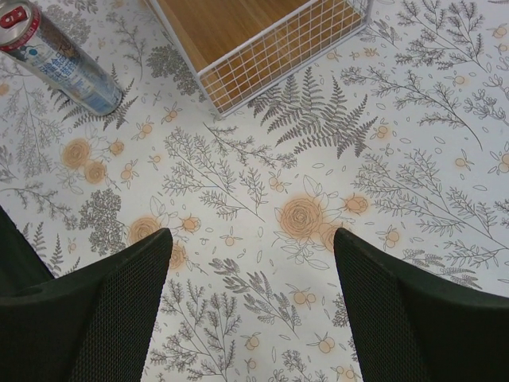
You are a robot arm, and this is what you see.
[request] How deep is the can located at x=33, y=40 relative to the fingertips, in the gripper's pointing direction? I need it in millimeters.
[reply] Approximately 199 mm
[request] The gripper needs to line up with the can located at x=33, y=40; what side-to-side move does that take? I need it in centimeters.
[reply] 19.6 cm left
